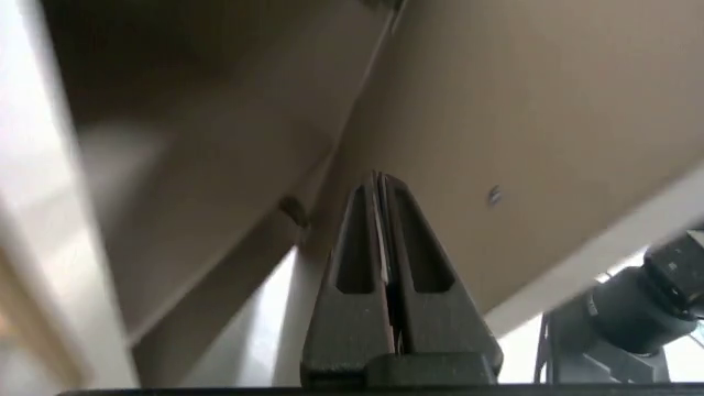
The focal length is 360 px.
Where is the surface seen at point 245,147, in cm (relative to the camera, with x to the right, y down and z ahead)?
(-14.3, -7.6, 49.4)

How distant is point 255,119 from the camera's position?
54.1cm

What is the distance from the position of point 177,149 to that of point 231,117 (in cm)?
10.4

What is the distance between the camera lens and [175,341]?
526 mm

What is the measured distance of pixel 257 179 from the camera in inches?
18.28

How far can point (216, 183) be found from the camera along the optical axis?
43.6 centimetres

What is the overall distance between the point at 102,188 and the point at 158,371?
0.282 m

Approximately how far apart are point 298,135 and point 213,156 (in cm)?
14.2

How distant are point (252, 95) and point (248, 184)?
0.630 ft

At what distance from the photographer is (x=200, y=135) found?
1.567ft

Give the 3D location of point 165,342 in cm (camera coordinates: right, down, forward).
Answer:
(-26.8, 20.4, 52.0)

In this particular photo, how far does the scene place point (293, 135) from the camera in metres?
0.551

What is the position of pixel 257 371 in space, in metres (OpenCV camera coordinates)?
(-0.175, 0.324, 0.686)

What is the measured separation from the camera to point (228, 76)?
57.1 cm

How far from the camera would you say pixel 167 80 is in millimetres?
518

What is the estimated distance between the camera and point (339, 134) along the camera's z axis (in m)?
0.574
